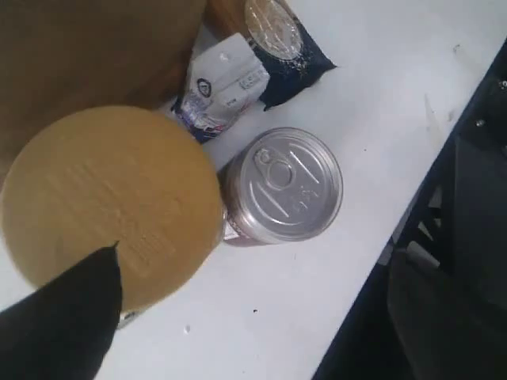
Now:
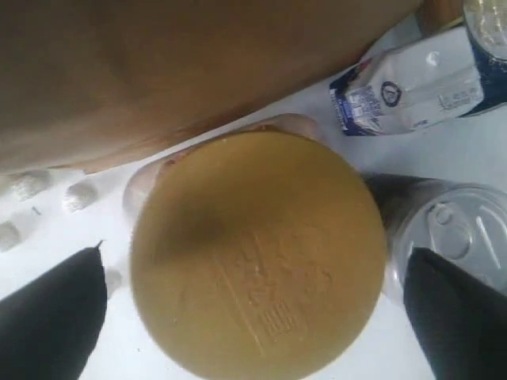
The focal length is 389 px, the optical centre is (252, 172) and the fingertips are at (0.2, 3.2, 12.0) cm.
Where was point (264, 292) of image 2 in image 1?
[129, 227]
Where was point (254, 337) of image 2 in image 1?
[131, 264]
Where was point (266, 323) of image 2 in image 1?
[138, 250]
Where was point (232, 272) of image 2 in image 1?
[98, 219]
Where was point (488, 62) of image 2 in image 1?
[279, 63]
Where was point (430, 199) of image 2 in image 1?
[251, 146]
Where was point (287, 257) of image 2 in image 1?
[141, 196]
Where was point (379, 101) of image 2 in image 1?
[201, 98]
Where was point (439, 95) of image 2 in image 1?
[238, 80]
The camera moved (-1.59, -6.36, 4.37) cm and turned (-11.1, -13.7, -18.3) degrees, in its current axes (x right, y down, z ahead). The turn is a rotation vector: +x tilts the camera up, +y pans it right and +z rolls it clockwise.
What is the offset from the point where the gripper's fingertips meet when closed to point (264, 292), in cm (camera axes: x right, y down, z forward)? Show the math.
Same point in image 1: (129, 227)
Lens distortion: small
With the camera's turn undone = (129, 227) rotated by (11.1, 13.7, 18.3) degrees = (226, 126)
Shift in y = 126 − 292 = -166 px
Pixels from centre = 126 − 172 = -46 px
Depth = (focal length × move down − pixels from centre × move ahead) ÷ shift = (389 × (-6.36) − (-46) × 4.37) ÷ (-166) = (-2474.04 − (-201.02)) ÷ (-166) = -2273.02 ÷ (-166) = 13.7 cm
Right of the camera = (x − centre x) × depth ÷ focal length = (264 − 252) × 13.7 ÷ 389 = 0.4 cm
Down from the camera = (y − centre y) × depth ÷ focal length = (292 − 172) × 13.7 ÷ 389 = 4.2 cm
Offset = (right, down, depth) − fingertips = (0.4, 4.2, 13.7) − (0.2, 3.2, 12.0) = (0.2, 1.0, 1.7) cm
Between the fingers? maybe
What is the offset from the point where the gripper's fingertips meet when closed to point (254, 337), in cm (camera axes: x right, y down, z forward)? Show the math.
Same point in image 1: (131, 264)
Lens distortion: small
With the camera's turn undone = (131, 264) rotated by (11.1, 13.7, 18.3) degrees = (218, 160)
Shift in y = 160 − 337 = -177 px
Pixels from centre = 160 − 172 = -12 px
Depth = (focal length × move down − pixels from centre × move ahead) ÷ shift = (389 × (-6.36) − (-12) × 4.37) ÷ (-177) = (-2474.04 − (-52.44)) ÷ (-177) = -2421.6 ÷ (-177) = 13.7 cm
Right of the camera = (x − centre x) × depth ÷ focal length = (254 − 252) × 13.7 ÷ 389 = 0.1 cm
Down from the camera = (y − centre y) × depth ÷ focal length = (337 − 172) × 13.7 ÷ 389 = 5.8 cm
Offset = (right, down, depth) − fingertips = (0.1, 5.8, 13.7) − (0.2, 3.2, 12.0) = (-0.1, 2.6, 1.7) cm
Between the fingers? no
